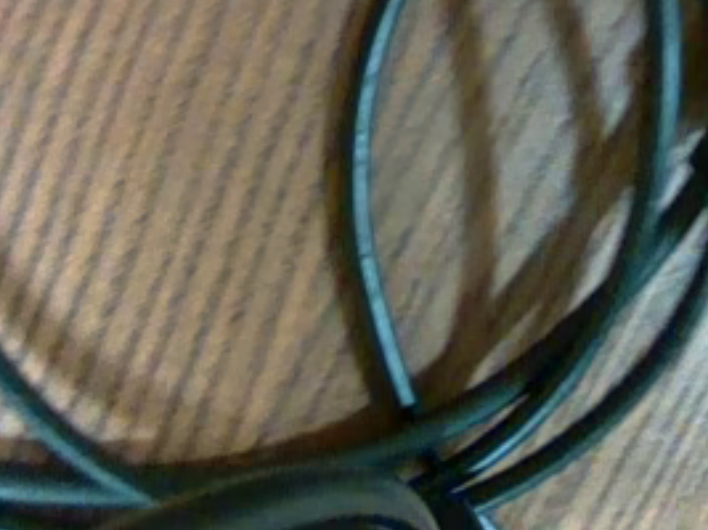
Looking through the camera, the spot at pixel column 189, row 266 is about 10.6cm away.
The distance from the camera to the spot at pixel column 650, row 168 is 10.3cm.
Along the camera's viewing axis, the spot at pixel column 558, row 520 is 11.5cm out.
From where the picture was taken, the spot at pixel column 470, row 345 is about 11.1cm away.
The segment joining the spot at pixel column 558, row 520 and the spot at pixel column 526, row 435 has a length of 1.5cm.
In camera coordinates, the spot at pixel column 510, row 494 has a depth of 10.9cm.
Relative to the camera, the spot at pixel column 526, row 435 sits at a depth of 10.8cm.
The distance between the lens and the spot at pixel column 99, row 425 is 10.7cm.
